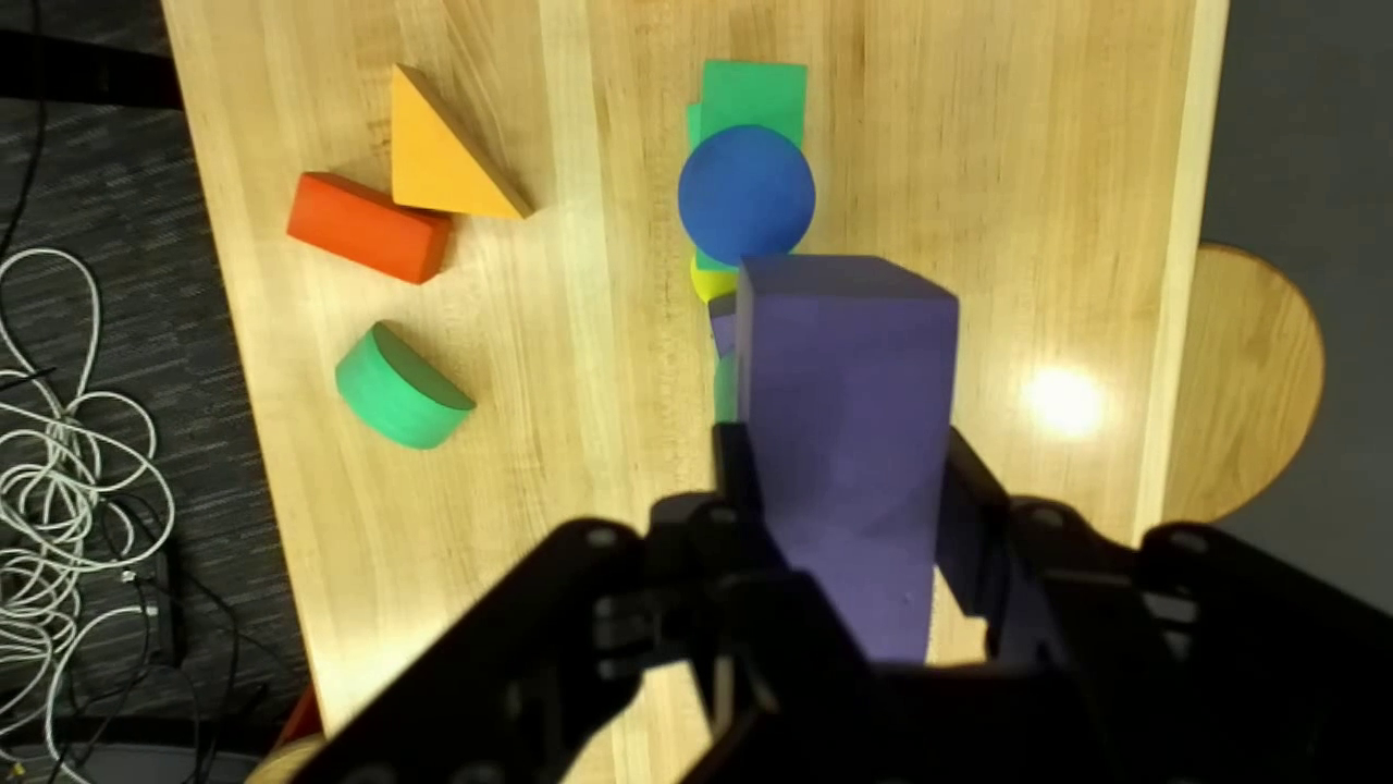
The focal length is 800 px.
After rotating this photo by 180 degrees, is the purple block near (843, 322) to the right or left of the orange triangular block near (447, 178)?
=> Left.
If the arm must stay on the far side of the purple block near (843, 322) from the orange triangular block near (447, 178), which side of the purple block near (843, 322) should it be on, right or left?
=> Right.
